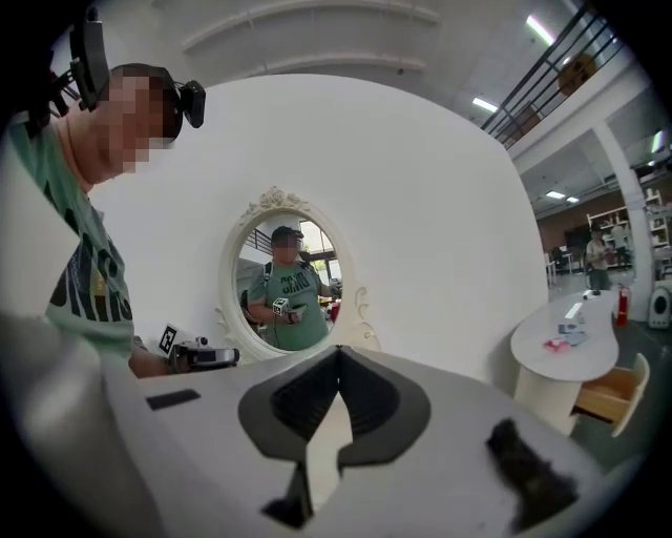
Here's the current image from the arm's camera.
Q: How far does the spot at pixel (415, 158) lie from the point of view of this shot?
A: approx. 64.5 cm
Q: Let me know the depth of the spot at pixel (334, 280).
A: approx. 59.7 cm
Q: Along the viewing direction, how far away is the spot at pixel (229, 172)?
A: approx. 60.6 cm
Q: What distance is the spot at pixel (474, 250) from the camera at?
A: approx. 61.8 cm
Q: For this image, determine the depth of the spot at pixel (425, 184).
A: approx. 63.2 cm
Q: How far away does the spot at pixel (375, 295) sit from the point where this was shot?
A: approx. 57.6 cm
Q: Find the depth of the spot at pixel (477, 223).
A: approx. 63.2 cm
